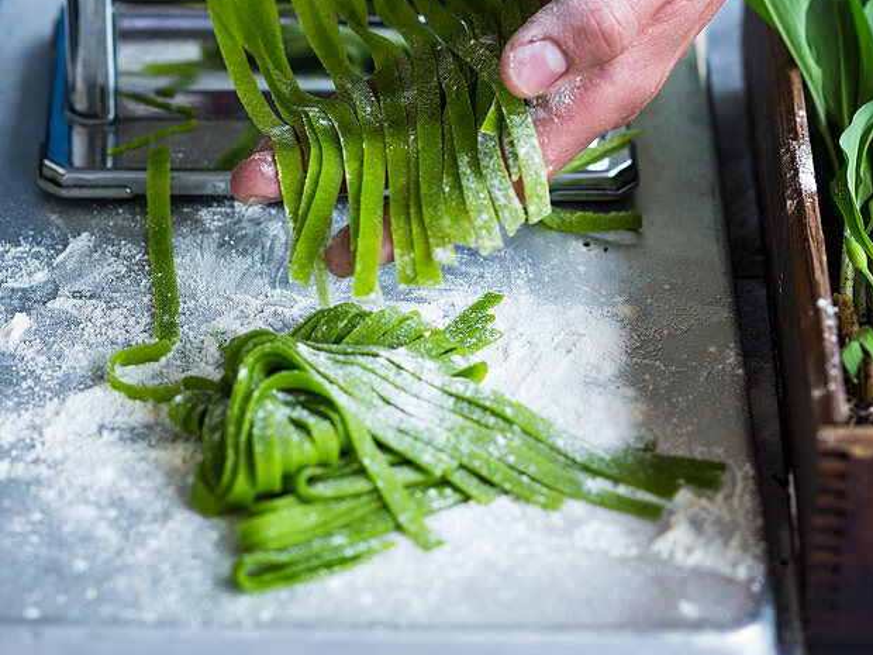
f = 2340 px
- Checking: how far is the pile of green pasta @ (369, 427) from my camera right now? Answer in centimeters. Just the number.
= 67.1
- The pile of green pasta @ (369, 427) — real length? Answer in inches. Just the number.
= 7.0
